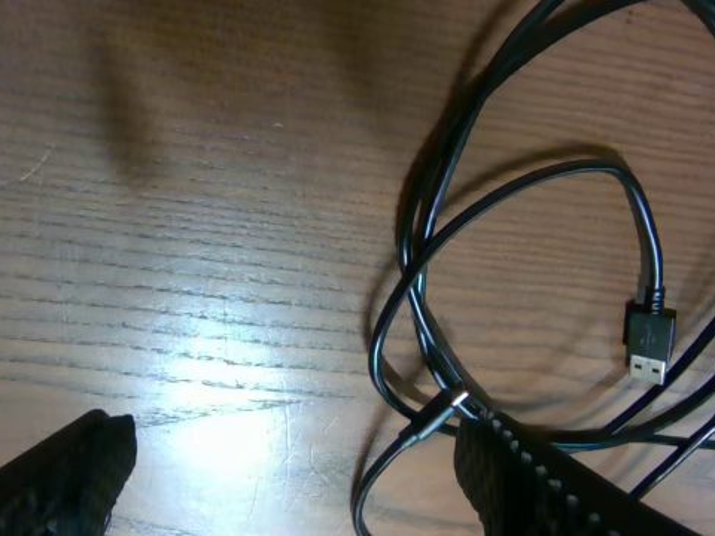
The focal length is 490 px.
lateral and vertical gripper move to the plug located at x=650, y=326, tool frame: 14.0 cm right, 3.2 cm down
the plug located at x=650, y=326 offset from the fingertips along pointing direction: 9.1 cm
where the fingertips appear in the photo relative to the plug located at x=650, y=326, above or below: below
